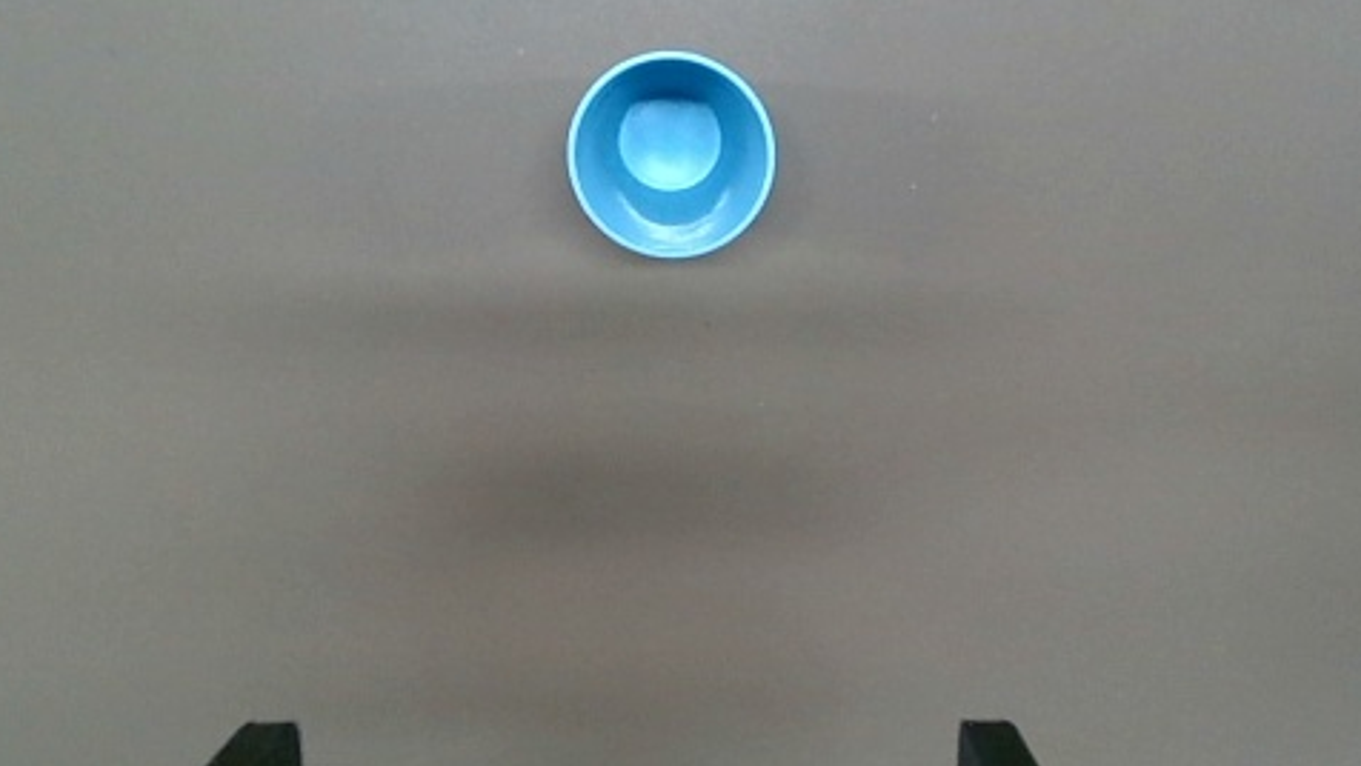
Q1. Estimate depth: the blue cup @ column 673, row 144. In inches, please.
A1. The depth is 20.1 in.

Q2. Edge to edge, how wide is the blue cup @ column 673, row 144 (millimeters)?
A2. roughly 89 mm

